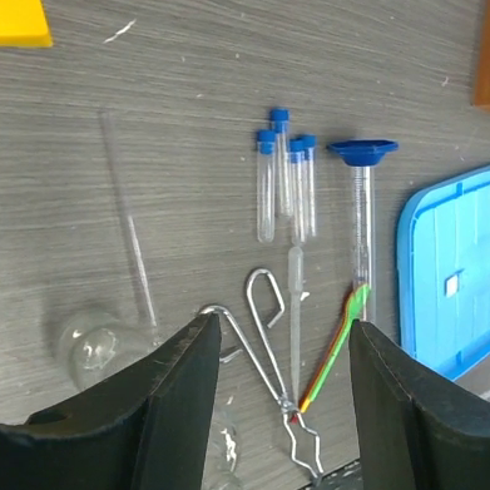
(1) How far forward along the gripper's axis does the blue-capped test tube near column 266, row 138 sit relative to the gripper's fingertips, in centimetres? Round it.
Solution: About 22 centimetres along the axis.
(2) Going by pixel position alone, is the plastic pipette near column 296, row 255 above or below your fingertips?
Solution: The plastic pipette near column 296, row 255 appears above the fingertips in the frame.
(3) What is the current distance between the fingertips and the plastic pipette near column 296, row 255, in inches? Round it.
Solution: approx 10 inches
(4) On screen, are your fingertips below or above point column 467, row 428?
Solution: In the camera image, the fingertips are above point column 467, row 428.
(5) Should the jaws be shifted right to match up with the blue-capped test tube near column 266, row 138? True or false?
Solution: false
